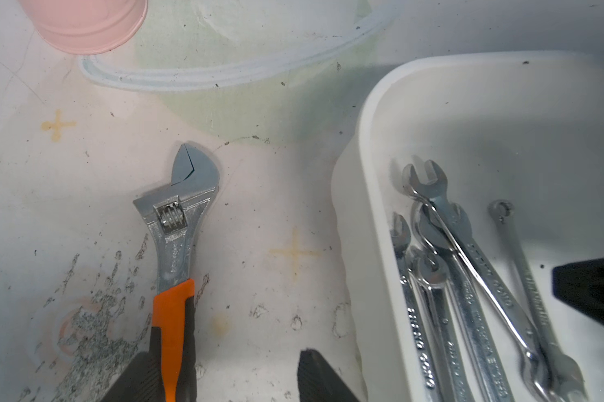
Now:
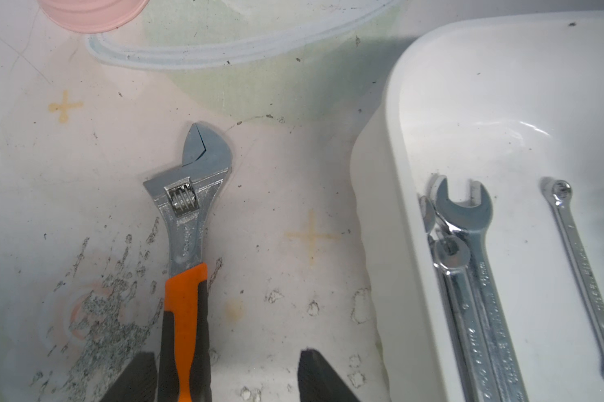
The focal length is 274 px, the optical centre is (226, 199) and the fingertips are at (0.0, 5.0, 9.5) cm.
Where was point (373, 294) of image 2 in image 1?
[352, 308]
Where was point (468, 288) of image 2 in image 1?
[448, 303]
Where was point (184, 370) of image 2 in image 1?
[170, 384]
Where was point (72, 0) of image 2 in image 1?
[66, 24]
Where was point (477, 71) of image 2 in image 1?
[445, 100]
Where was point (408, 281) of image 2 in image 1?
[380, 295]
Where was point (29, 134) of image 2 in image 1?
[22, 152]
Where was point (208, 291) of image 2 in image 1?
[196, 306]
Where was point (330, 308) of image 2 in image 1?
[312, 323]
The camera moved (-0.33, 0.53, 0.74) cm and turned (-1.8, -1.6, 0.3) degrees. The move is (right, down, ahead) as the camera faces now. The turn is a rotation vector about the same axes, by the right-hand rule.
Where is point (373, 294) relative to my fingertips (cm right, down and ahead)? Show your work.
In image 1: (352, 308)
Lens distortion: small
With the camera's turn undone = (352, 308) rotated by (1.8, 1.6, -0.3) degrees = (360, 299)
Parallax in x = 360 - 373 = -13 px
Pixels from centre = 360 - 226 = 134 px
Depth = (focal length * move right - pixels from centre * move ahead) / parallax = (274 * (-0.33) - 134 * 0.74) / (-13) = (-90.42 - 99.16) / (-13) = -189.58 / (-13) = 14.6 cm
Right of the camera: about 7.8 cm
Down from the camera: about 4.7 cm
Offset = (right, down, depth) - fingertips = (7.8, 4.7, 14.6) - (0.0, 5.0, 9.5) = (7.8, -0.3, 5.1) cm
Between the fingers? no
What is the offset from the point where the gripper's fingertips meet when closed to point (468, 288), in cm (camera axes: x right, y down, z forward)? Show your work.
In image 1: (448, 303)
Lens distortion: small
With the camera's turn undone = (448, 303) rotated by (1.8, 1.6, -0.3) degrees = (459, 294)
Parallax in x = 459 - 468 = -9 px, too small to triangulate
Depth: about 15.8 cm
Right of the camera: about 14.0 cm
Down from the camera: about 4.8 cm
Offset = (right, down, depth) - fingertips = (14.0, 4.8, 15.8) - (0.0, 5.0, 9.5) = (14.0, -0.2, 6.3) cm
Between the fingers? no
